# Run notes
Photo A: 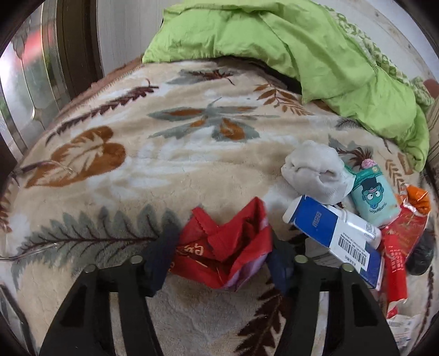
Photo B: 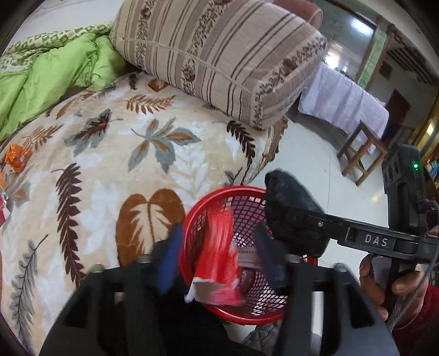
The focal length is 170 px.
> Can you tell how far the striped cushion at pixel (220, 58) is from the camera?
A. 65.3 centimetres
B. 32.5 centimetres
B
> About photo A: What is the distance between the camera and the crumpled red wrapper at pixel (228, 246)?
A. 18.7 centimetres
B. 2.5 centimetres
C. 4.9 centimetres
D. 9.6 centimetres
D
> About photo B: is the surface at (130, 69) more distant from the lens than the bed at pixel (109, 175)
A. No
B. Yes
B
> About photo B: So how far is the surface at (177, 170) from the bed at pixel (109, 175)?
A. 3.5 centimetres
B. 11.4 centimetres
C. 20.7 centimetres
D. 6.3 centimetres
B
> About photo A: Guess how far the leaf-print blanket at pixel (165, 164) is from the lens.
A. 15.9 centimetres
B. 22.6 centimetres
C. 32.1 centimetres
A
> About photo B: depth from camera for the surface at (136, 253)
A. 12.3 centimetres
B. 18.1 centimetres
B
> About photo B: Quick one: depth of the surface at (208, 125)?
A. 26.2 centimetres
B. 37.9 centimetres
B
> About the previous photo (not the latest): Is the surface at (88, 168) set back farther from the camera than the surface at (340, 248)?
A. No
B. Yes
B
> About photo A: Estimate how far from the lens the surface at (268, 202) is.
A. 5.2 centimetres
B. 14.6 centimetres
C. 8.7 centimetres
B
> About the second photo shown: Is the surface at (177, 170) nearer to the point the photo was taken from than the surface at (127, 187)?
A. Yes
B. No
B
